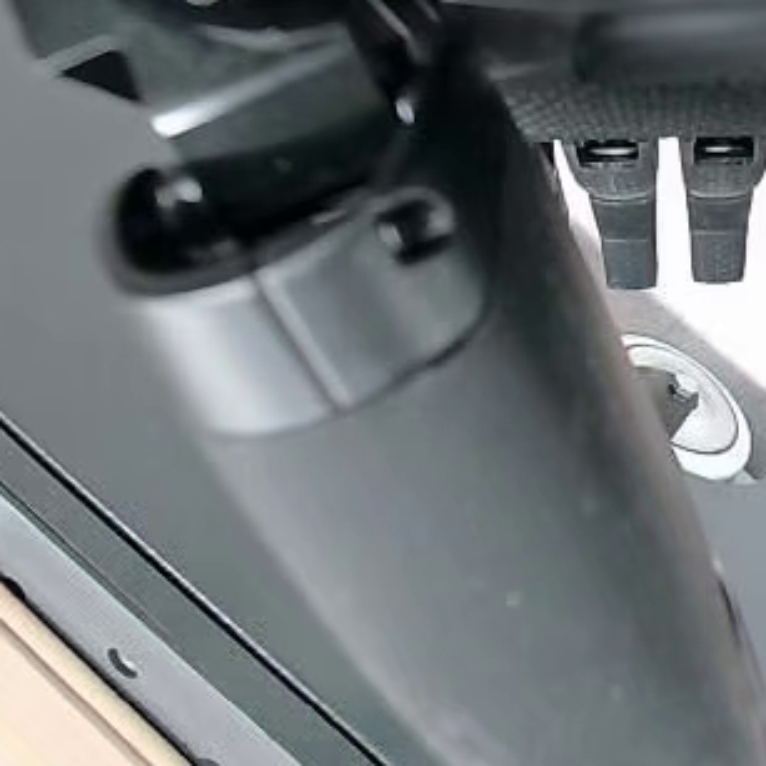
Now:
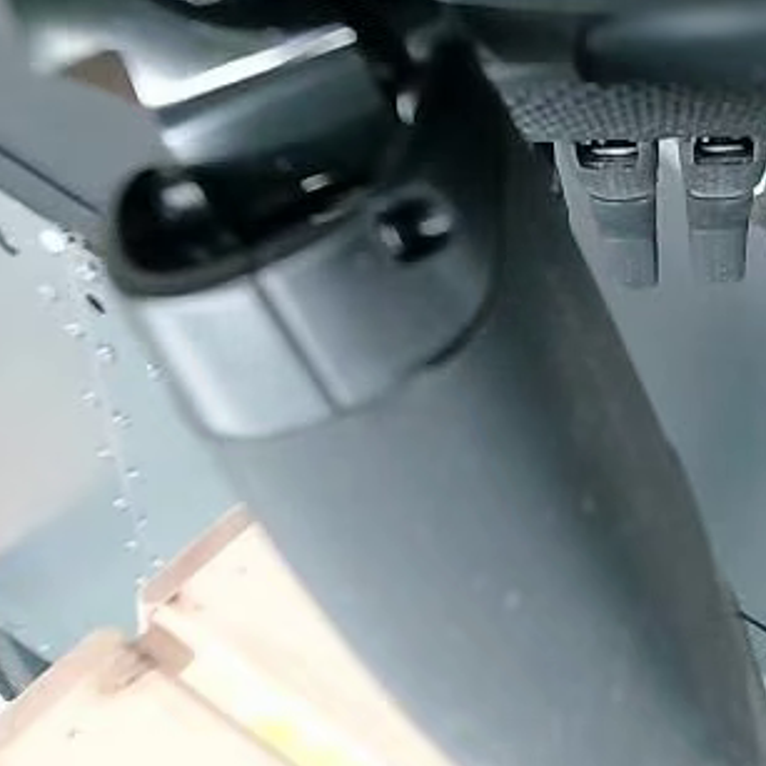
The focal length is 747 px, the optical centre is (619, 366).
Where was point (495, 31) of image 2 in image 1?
on the gripper
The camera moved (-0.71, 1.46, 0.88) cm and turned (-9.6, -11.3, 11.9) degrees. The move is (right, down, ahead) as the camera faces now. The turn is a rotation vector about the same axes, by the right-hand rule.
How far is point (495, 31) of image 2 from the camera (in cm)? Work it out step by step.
In image 1: it moves with the camera, so can't triangulate
Depth ≈ 6.2 cm
